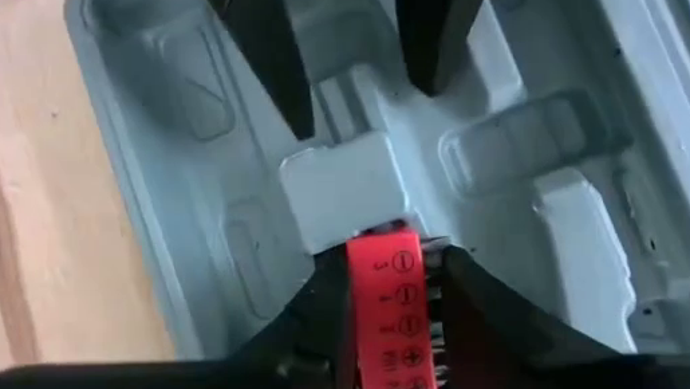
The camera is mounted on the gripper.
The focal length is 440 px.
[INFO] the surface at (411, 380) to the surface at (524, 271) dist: 3.7 cm
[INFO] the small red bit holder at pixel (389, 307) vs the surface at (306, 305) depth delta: 2.2 cm
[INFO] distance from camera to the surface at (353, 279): 9.6 cm
